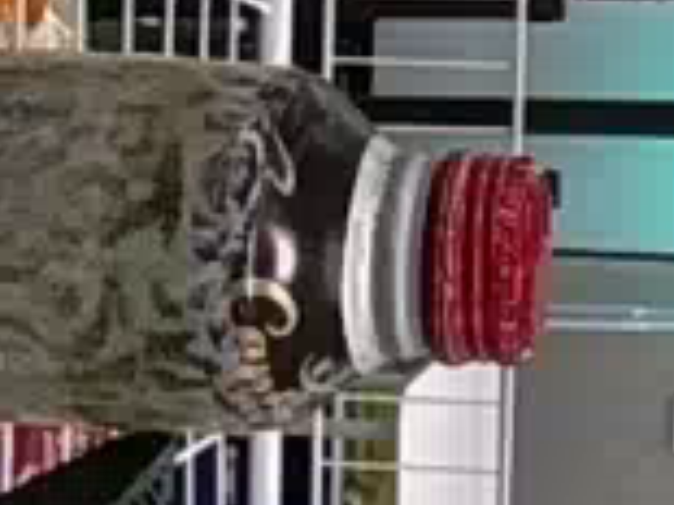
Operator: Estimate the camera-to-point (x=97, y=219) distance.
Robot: Roughly 148mm
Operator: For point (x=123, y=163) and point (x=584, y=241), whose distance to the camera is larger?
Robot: Point (x=584, y=241)
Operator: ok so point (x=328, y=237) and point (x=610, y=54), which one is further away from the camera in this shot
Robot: Point (x=610, y=54)
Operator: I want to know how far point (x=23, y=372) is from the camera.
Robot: Roughly 159mm
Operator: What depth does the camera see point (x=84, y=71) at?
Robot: Roughly 166mm
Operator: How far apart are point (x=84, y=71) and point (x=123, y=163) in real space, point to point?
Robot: Roughly 26mm
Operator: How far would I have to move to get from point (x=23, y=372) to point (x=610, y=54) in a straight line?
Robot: Roughly 2042mm
